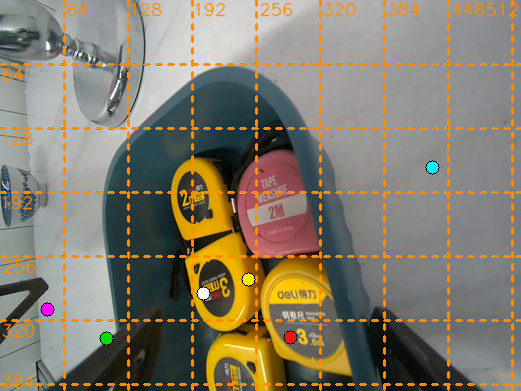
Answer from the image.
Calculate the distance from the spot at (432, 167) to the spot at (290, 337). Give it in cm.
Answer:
10.5
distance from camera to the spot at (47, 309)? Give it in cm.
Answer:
52.5
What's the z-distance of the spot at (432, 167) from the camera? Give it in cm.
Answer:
10.2
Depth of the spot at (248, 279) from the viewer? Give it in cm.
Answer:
13.8
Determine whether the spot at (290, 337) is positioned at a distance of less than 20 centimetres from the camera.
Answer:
yes
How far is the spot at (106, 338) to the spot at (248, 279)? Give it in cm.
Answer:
32.2
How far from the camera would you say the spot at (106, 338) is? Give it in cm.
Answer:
32.5
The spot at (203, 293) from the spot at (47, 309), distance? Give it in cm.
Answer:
61.9
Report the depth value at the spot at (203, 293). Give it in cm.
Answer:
15.4
